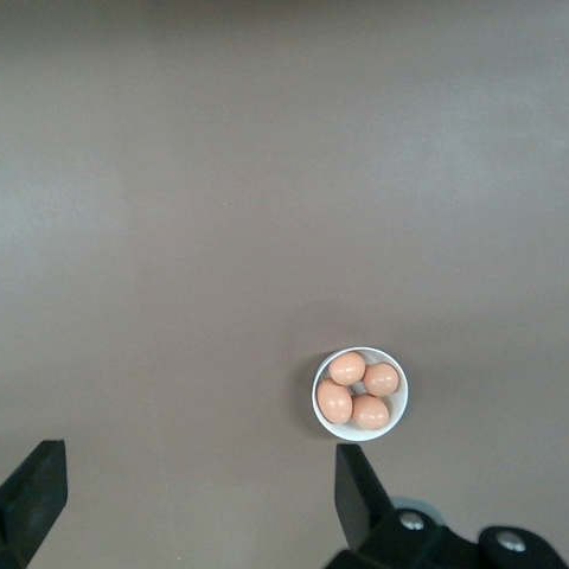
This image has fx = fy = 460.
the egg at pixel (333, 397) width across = 42 mm.
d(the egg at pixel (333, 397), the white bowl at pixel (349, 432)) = 48 mm.
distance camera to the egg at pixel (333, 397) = 561 mm.
